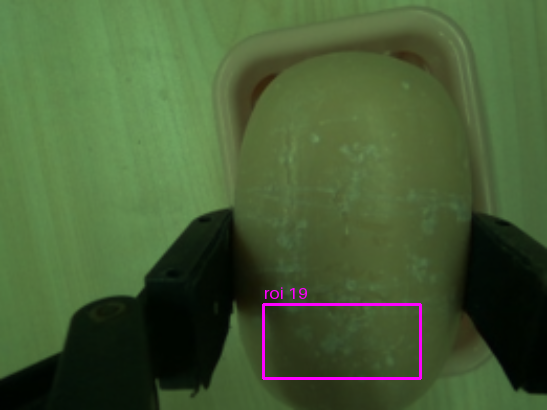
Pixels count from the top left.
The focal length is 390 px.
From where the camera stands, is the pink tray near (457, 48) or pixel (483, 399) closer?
the pink tray near (457, 48)
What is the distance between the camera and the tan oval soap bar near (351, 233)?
7.5 cm
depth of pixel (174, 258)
7.6 cm
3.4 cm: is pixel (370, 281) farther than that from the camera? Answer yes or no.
yes
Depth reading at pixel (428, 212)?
7.6 cm
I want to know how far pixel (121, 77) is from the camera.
16.2 cm
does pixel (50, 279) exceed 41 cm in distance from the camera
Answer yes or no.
no
